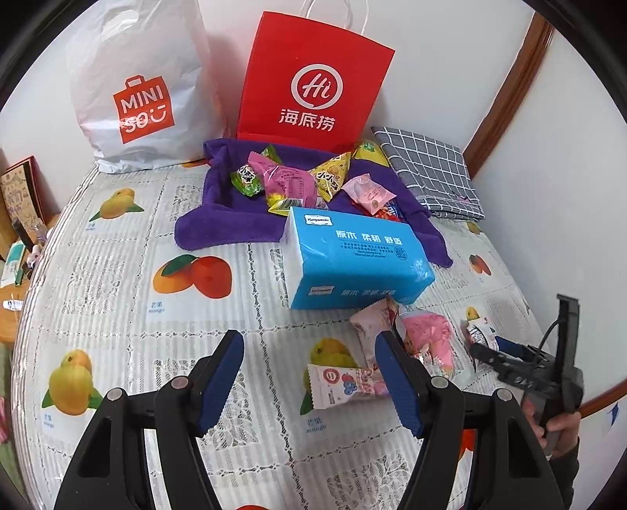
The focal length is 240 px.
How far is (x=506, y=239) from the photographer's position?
55.0 centimetres

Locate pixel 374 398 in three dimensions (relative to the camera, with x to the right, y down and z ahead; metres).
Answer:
(0.059, 0.114, 0.191)

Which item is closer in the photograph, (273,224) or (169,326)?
(169,326)

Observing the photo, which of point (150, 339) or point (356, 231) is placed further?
point (356, 231)

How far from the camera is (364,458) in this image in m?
0.157

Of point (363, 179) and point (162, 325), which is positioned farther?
point (363, 179)

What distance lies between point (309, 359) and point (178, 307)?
0.130 metres

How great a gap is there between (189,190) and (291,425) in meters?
0.311

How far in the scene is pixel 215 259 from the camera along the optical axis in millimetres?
243

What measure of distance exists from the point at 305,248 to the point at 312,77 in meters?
0.297

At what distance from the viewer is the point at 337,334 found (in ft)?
0.754

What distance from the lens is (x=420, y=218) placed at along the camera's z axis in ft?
1.211

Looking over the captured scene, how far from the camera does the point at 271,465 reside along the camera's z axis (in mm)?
139

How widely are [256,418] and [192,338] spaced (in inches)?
3.41

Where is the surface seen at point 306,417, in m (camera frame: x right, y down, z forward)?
(-0.002, 0.117, 0.169)

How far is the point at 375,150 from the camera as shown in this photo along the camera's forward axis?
0.457 m

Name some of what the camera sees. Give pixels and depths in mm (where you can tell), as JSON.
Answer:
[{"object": "white berry packet", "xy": [341, 383], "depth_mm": 175}, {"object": "white Miniso bag", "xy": [141, 90]}, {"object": "purple towel", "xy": [220, 232], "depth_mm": 243}, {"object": "blue tissue pack", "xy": [353, 259], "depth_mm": 214}, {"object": "grey checked cloth", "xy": [431, 169], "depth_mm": 506}, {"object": "red paper bag", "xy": [314, 82], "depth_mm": 297}]

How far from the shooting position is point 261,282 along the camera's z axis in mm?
243
